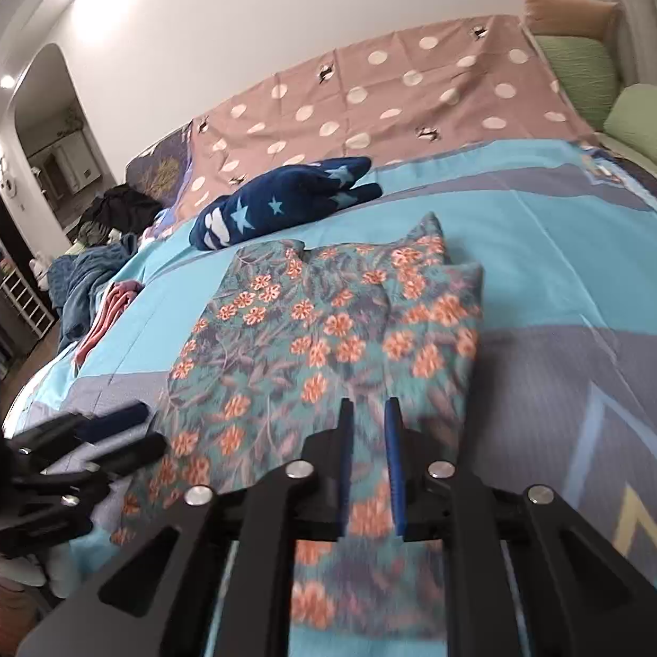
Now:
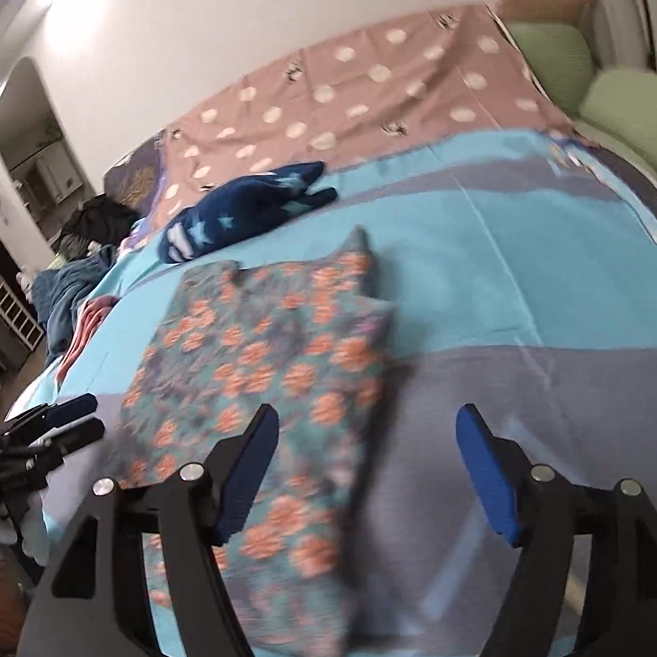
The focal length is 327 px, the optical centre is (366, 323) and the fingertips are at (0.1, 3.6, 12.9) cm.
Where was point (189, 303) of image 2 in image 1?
[247, 279]
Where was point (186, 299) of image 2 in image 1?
[243, 274]
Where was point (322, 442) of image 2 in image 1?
[423, 395]
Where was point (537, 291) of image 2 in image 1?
[593, 281]
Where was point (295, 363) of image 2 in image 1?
[390, 332]
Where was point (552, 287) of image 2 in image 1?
[605, 280]
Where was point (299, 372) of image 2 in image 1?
[396, 340]
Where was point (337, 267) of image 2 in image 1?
[416, 247]
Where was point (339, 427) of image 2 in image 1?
[442, 379]
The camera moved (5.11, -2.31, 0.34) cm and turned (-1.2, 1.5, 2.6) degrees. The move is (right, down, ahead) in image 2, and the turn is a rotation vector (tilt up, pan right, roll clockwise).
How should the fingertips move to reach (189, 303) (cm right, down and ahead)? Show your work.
In image 1: (247, 279)
Lens distortion: too large to triangulate
Estimated depth: about 28.5 cm
Right of the camera: about -17.3 cm
Down from the camera: about -1.9 cm
From the fingertips = (right, down, depth) - fingertips = (-17.3, -1.9, 28.5) - (0.1, 3.6, 12.9) = (-17.4, -5.5, 15.6) cm
If I closed now, would that point be between the fingertips? no
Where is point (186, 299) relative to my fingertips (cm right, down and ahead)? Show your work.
In image 1: (243, 274)
Lens distortion: too large to triangulate
Estimated depth: about 28.9 cm
Right of the camera: about -17.9 cm
Down from the camera: about -2.4 cm
From the fingertips = (right, down, depth) - fingertips = (-17.9, -2.4, 28.9) - (0.1, 3.6, 12.9) = (-18.0, -6.0, 16.0) cm
If I closed now, would that point be between the fingertips? no
